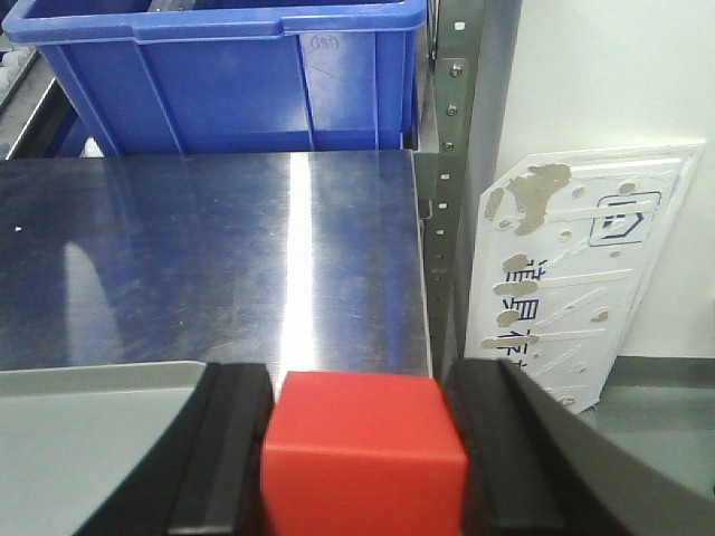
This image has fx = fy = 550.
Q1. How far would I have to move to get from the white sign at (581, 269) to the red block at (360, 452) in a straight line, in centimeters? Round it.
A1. I get 94 centimeters.

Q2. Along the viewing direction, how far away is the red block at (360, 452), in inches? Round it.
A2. About 3 inches from the camera.

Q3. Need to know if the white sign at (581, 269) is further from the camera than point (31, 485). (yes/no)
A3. yes

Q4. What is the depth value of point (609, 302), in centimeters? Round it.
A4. Point (609, 302) sits about 100 centimeters away.

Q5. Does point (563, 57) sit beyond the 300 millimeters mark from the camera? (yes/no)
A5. yes

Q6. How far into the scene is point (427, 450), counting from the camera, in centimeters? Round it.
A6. I'd estimate 9 centimeters.

